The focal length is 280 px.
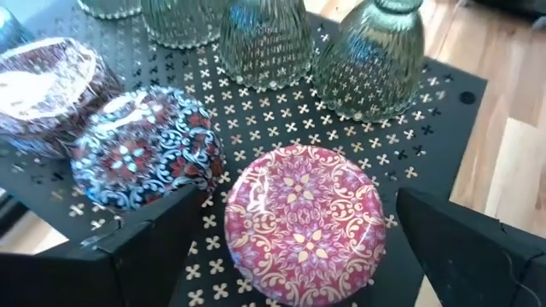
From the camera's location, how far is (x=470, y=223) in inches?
2.85

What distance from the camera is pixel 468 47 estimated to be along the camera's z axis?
14.57 inches

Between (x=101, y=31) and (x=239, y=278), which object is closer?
(x=239, y=278)

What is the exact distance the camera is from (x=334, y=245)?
0.095 metres

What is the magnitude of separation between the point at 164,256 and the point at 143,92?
0.081m

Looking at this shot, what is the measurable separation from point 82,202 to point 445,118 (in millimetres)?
208

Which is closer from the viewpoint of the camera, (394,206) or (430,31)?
(394,206)

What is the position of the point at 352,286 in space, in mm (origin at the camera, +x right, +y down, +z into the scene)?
(26, 43, 91)

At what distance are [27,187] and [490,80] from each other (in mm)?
465

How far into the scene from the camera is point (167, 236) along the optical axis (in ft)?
0.266

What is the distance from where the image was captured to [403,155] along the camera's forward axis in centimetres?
15.3

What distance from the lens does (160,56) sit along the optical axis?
187 millimetres

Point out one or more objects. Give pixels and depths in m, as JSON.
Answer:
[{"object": "blue-red cup", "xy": [141, 153], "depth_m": 0.109}, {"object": "pink cup", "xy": [303, 223], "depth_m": 0.098}]

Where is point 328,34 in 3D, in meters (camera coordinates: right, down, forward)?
(0.038, -0.086, 0.193)

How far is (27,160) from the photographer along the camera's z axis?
15.4 centimetres

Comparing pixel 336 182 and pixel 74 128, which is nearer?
pixel 336 182

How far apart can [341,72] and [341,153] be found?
46mm

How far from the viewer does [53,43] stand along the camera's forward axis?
14.3 centimetres
